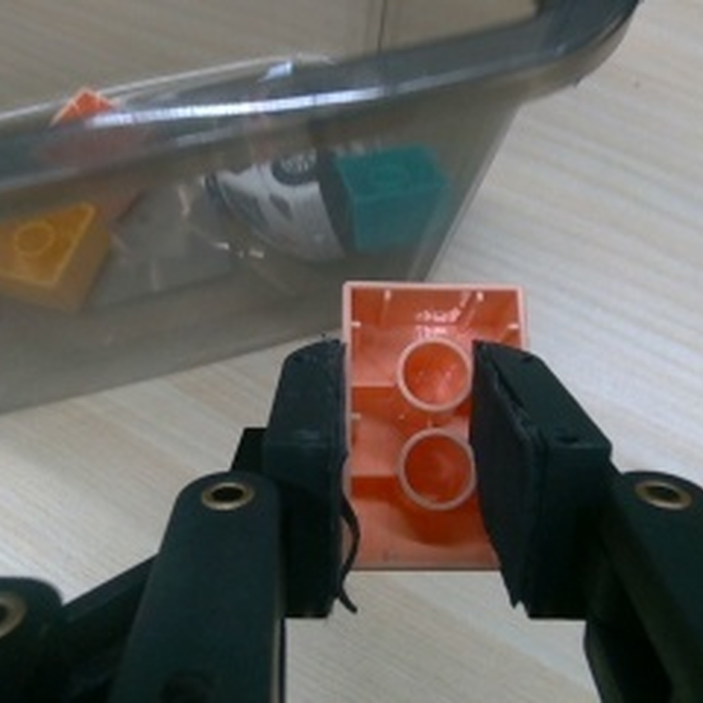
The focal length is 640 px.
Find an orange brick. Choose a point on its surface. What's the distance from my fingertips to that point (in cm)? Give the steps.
Where the fingertips would meet: pixel (403, 388), depth: about 11.2 cm
Orange brick: pixel (434, 426), depth: about 11.2 cm
Ahead = object depth - fingertip depth = 11.2 - 11.2 = 0.0 cm
Right of the fingertips: about 0.6 cm
Down from the fingertips: about 0.7 cm
Total distance = sqrt(ahead^2 + right^2 + down^2) = sqrt(0.0^2 + 0.6^2 + 0.7^2) = 0.9 cm
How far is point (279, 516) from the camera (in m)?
0.07
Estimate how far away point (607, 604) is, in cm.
7.2
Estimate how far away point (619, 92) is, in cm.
26.9
